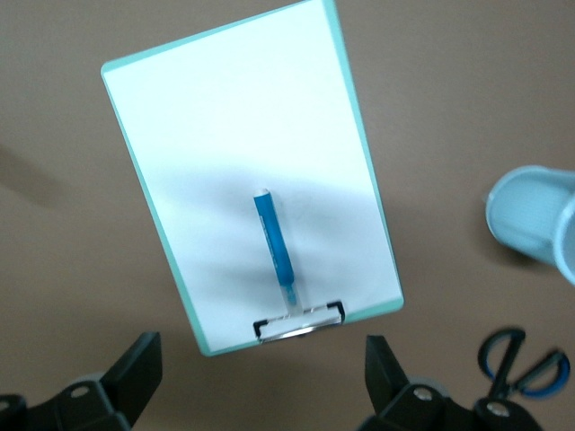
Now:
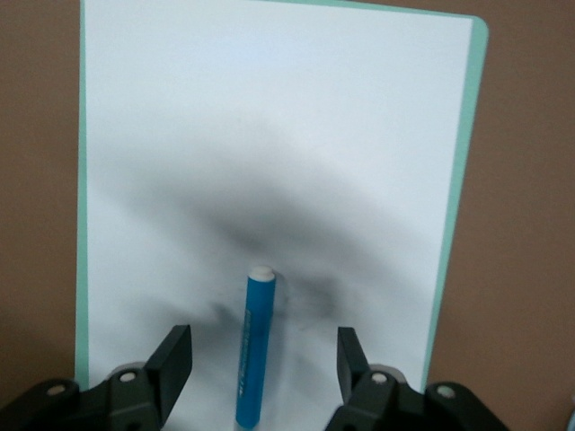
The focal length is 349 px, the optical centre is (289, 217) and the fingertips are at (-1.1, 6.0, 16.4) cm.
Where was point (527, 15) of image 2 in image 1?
out of view
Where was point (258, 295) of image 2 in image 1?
[262, 204]
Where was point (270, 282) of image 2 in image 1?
[267, 194]
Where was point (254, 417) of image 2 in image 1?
[289, 273]
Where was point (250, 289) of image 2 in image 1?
[257, 203]
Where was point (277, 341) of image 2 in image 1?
[286, 230]
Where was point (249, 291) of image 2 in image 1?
[257, 204]
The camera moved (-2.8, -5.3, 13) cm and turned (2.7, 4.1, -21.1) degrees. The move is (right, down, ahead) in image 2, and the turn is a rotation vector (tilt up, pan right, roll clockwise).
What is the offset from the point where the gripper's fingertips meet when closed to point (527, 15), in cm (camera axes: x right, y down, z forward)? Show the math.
Same point in image 1: out of view, so can't triangulate
Depth: about 18.9 cm
Right of the camera = (x - centre x) * depth / focal length = (527 - 289) * 18.9 / 349 = 12.9 cm
Down from the camera = (y - centre y) * depth / focal length = (15 - 217) * 18.9 / 349 = -10.9 cm
Offset = (right, down, depth) - fingertips = (12.9, -10.9, 18.9) - (-1.1, 6.0, 16.4) = (14.0, -16.9, 2.5) cm
If I closed now, would that point be between the fingertips? no
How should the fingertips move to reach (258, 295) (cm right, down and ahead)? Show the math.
Same point in image 1: (262, 204)
Lens distortion: small
Corrected for the turn = (262, 204) rotated by (-2.7, -4.1, 21.1) degrees = (241, 207)
Parallax in y = 207 - 295 = -88 px
Pixels from centre = 207 - 217 = -10 px
Depth = (focal length * move down - pixels from centre * move ahead) / parallax = (349 * (-5.3) - (-10) * 13) / (-88) = (-1849.7 - (-130)) / (-88) = -1719.7 / (-88) = 19.5 cm
Right of the camera = (x - centre x) * depth / focal length = (258 - 289) * 19.5 / 349 = -1.7 cm
Down from the camera = (y - centre y) * depth / focal length = (295 - 217) * 19.5 / 349 = 4.4 cm
Offset = (right, down, depth) - fingertips = (-1.7, 4.4, 19.5) - (-1.1, 6.0, 16.4) = (-0.6, -1.6, 3.1) cm
If I closed now, would that point be between the fingertips? no
